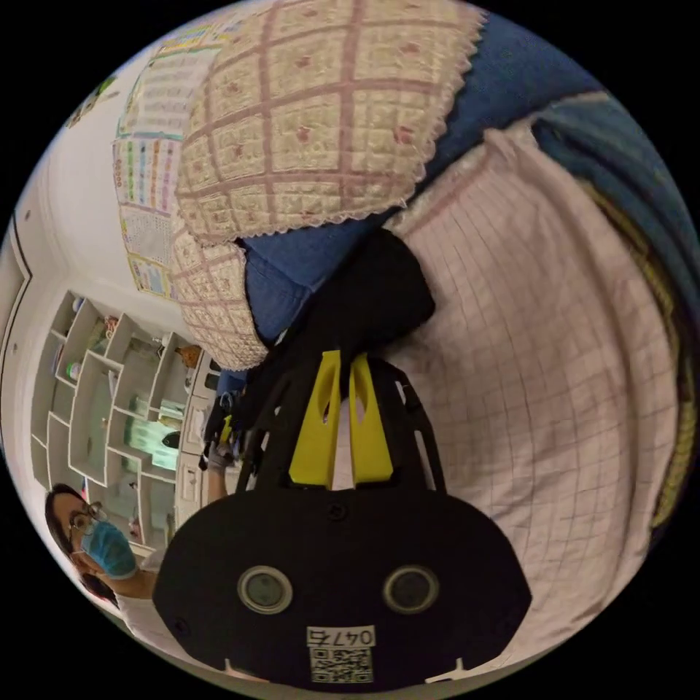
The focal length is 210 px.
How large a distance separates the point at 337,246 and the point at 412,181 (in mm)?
222

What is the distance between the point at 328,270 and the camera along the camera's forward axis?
526mm

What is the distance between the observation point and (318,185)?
12.12 inches

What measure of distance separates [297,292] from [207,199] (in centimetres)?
43.0

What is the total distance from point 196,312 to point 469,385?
3.950 ft

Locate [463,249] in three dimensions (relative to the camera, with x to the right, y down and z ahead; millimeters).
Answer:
(151, -137, 223)

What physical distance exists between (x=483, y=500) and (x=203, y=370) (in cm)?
224.8

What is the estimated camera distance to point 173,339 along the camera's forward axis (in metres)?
1.712

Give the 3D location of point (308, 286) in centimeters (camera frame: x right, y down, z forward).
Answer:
(-12.9, -22.6, 65.3)

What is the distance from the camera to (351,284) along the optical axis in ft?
1.325

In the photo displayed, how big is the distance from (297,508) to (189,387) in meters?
2.205

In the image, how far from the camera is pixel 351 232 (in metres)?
0.403

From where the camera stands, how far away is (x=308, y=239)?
1.409 ft

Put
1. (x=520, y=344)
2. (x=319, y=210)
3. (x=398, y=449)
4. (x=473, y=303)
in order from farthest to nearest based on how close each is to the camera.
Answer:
(x=319, y=210) → (x=473, y=303) → (x=520, y=344) → (x=398, y=449)

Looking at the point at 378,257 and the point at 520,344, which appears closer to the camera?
the point at 520,344

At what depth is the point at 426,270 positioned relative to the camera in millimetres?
274

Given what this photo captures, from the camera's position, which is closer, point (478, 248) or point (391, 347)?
point (478, 248)

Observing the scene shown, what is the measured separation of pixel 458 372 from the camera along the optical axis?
20.0cm

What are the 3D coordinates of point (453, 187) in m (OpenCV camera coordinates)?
(0.176, -0.277, 0.247)

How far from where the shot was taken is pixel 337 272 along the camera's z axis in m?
0.492

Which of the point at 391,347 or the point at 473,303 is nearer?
the point at 473,303

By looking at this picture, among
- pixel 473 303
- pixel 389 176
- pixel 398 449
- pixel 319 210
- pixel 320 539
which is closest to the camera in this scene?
pixel 320 539

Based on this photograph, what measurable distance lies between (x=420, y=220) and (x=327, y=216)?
184 mm
